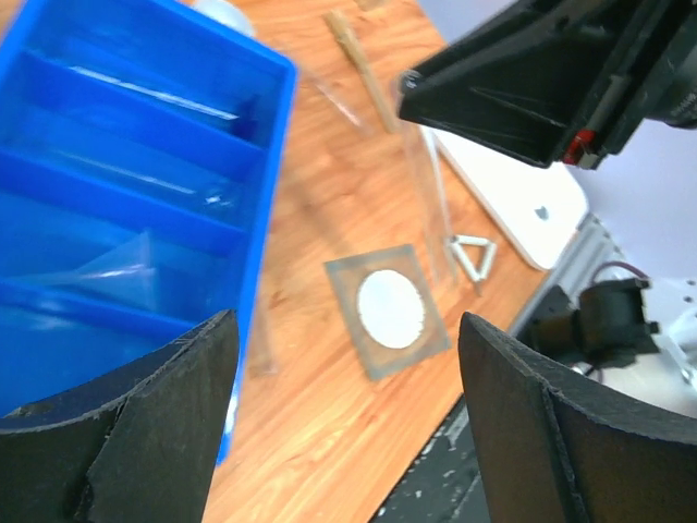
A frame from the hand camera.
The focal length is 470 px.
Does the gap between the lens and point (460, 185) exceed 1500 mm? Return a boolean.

false

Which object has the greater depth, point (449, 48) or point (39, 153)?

point (39, 153)

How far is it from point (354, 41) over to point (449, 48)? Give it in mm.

406

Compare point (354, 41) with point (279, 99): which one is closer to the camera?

point (279, 99)

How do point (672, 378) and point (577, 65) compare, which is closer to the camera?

point (577, 65)

